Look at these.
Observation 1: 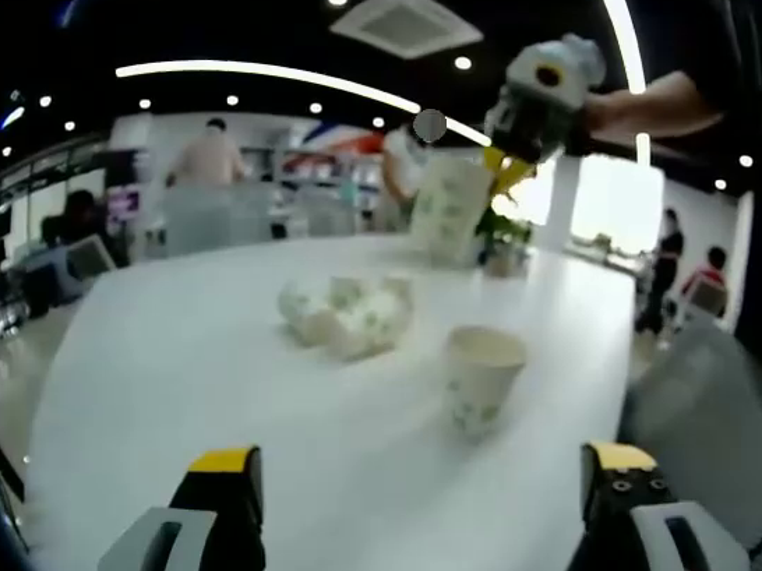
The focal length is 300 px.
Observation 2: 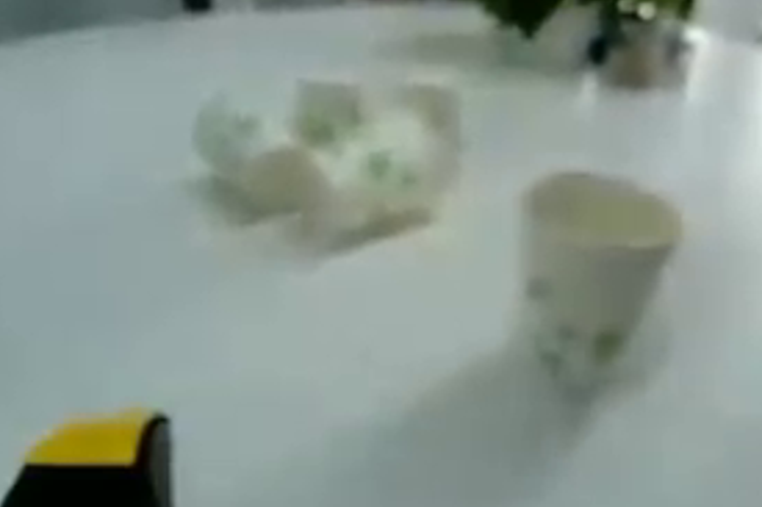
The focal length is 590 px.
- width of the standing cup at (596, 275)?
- 5.8 centimetres
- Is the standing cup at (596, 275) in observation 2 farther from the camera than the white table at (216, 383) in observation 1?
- No
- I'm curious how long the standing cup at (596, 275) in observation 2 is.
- 9.4 centimetres
